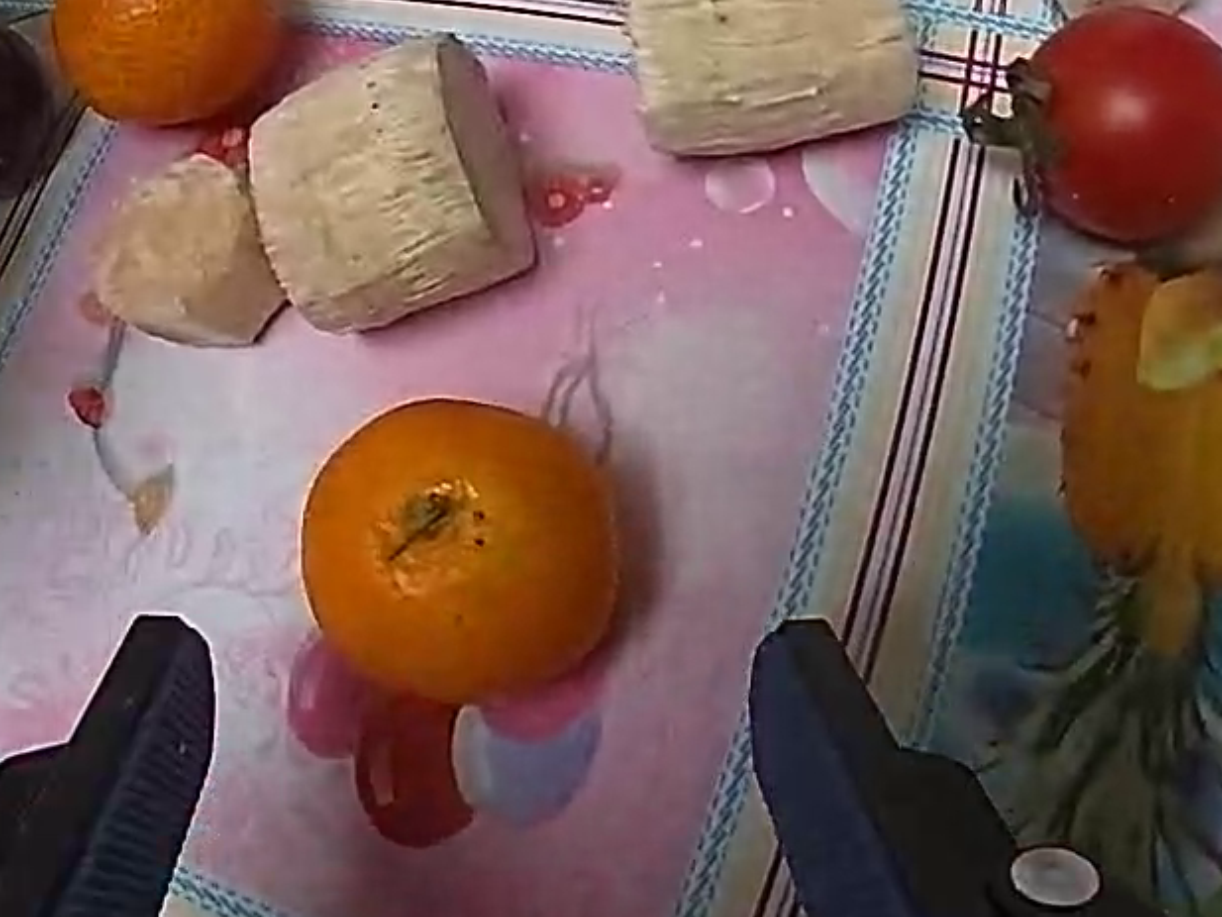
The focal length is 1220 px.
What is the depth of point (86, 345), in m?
0.180
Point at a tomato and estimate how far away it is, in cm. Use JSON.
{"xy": [1129, 123], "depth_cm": 12.8}
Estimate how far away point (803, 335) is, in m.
0.153
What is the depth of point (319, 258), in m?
0.145
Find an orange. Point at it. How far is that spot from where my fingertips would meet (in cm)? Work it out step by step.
Where the fingertips would meet: at (484, 665), depth ~ 12.9 cm
Orange: at (458, 535), depth ~ 12.3 cm
Ahead = object depth - fingertip depth = 12.3 - 12.9 = -0.6 cm
Right of the fingertips ~ -0.3 cm
Down from the fingertips ~ -1.6 cm
Straight-line distance = sqrt(ahead**2 + right**2 + down**2) = sqrt((-0.6)**2 + (-0.3)**2 + (-1.6)**2) = 1.7 cm
